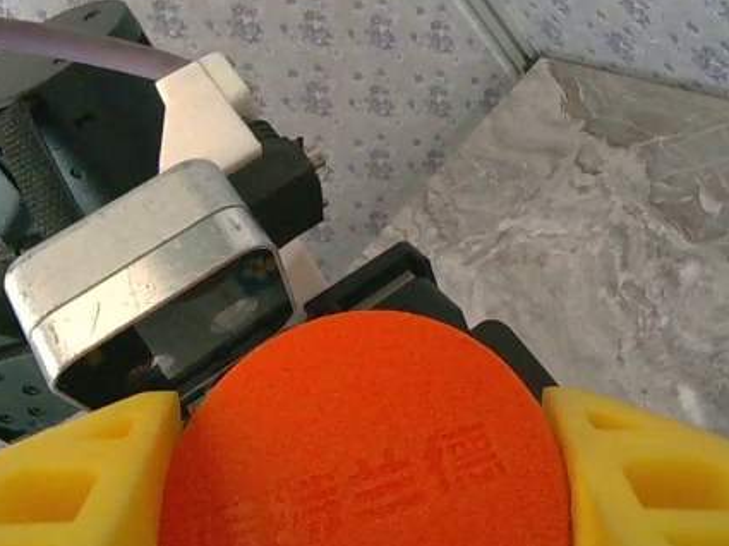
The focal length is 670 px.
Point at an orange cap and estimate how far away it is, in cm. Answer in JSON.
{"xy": [373, 448], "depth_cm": 8.2}
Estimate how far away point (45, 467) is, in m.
0.071
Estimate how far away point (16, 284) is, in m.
0.109
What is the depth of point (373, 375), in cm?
8.8
